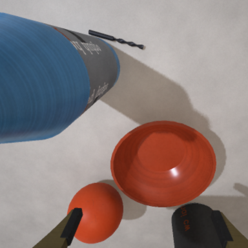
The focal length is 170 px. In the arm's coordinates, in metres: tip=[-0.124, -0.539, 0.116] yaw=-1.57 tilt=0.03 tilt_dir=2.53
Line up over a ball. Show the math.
Ball: pixel (97, 212)
Where the gripper would land: (148, 159)
Error right in the image: about -0.053 m
Error up in the image: about -0.034 m
Image right, in the arm's axes = (cos(yaw), sin(yaw)) = (cos(-1.57), sin(-1.57)) = (0.001, -1.000)
Image up, in the arm's axes = (-sin(yaw), cos(yaw)) = (1.000, 0.001)
Move = error right * image right + error up * image up = -0.053 * (0.001, -1.000) + (-0.034) * (1.000, 0.001) = (-0.034, 0.053) m
Target = tip + move = (-0.124, -0.539) + (-0.034, 0.053) = (-0.158, -0.486) m
Distance to move = sqrt((-0.034)^2 + 0.053^2) = 0.063 m
Already lined up (within 0.02 m)? 0.063 >= 0.02, so no
